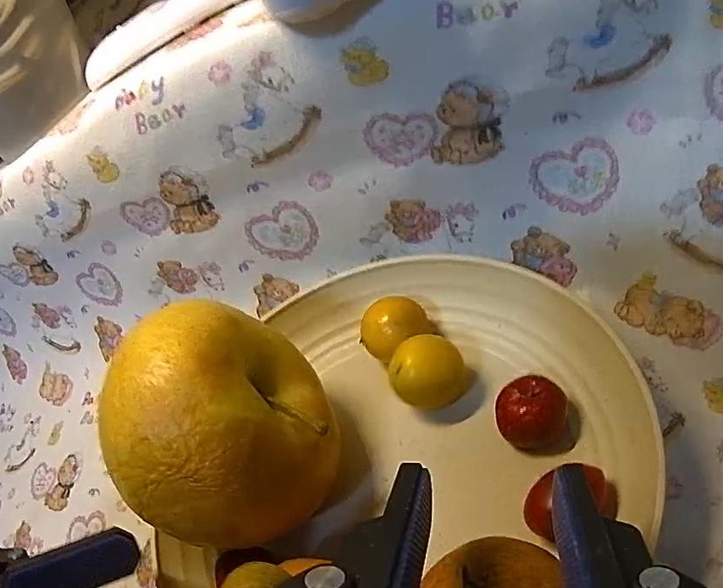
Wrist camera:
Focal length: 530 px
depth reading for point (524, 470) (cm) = 17
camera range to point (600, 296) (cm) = 22
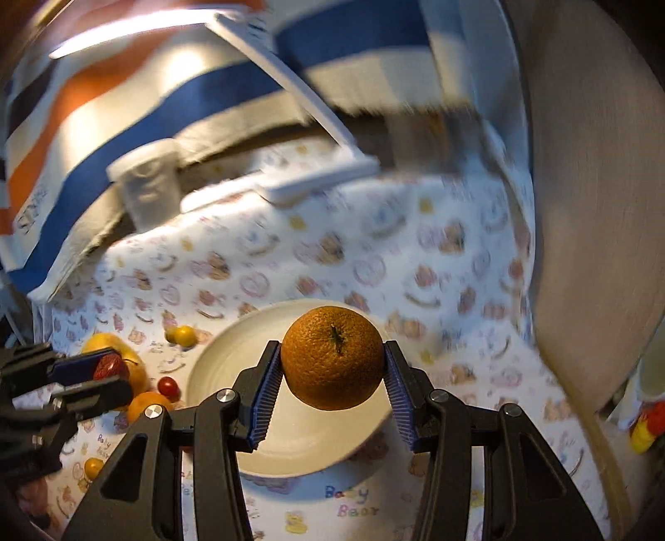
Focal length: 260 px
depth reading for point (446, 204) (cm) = 23
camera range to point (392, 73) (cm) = 15
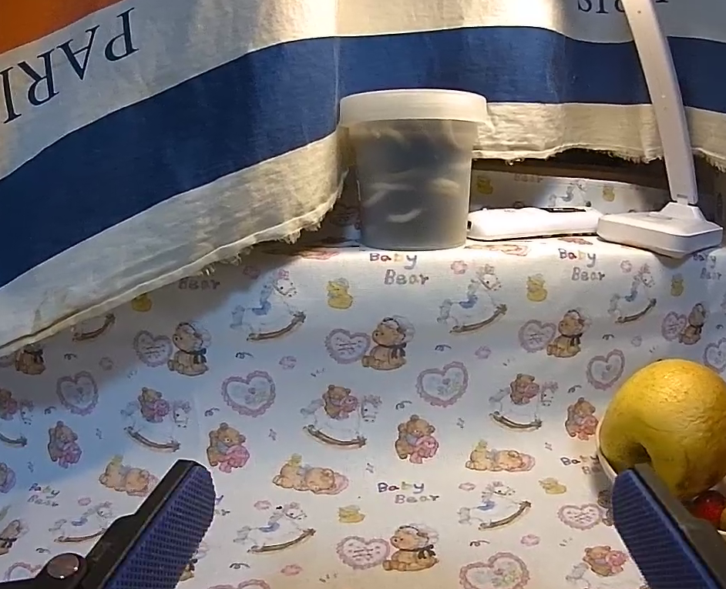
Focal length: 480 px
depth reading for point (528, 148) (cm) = 35
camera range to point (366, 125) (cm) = 30
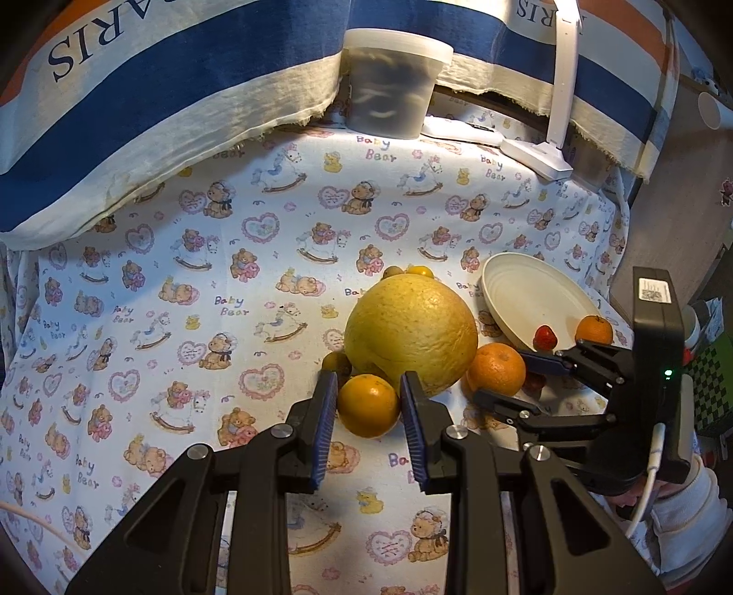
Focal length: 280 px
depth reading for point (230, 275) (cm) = 26
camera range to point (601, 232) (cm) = 34
